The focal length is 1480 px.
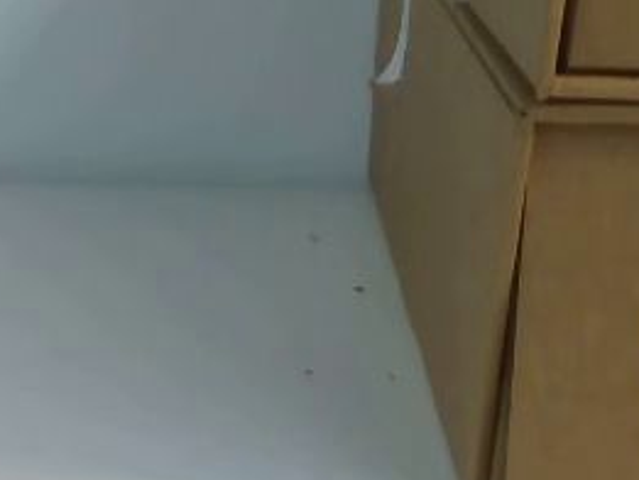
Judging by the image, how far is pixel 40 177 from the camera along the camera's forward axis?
74.9 cm

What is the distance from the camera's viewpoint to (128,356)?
577mm

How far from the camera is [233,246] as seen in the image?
69.1 cm

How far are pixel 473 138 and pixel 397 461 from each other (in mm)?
115

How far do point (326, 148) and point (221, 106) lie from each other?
58 mm

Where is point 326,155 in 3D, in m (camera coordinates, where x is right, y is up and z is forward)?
(0.004, 0.043, 0.761)

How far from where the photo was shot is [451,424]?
511 mm

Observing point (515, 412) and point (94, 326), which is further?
point (94, 326)

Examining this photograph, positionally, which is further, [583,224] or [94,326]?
[94,326]

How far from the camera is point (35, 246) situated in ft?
2.220

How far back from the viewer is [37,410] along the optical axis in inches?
20.96

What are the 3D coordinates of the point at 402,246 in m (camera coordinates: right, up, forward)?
(0.036, -0.003, 0.637)

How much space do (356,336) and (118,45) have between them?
21.4 centimetres

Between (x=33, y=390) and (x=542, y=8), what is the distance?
0.800 feet

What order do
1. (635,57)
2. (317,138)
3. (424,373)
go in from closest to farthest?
(635,57) → (424,373) → (317,138)

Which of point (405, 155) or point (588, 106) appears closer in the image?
point (588, 106)

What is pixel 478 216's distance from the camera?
1.554ft

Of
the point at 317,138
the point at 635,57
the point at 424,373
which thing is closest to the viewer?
the point at 635,57

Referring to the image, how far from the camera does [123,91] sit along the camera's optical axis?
73.7 cm

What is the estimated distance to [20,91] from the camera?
2.402ft

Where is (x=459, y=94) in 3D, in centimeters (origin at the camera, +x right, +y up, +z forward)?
(4.8, 5.0, 51.4)

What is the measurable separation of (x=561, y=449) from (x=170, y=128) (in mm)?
348

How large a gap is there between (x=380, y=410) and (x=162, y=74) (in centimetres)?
25.9
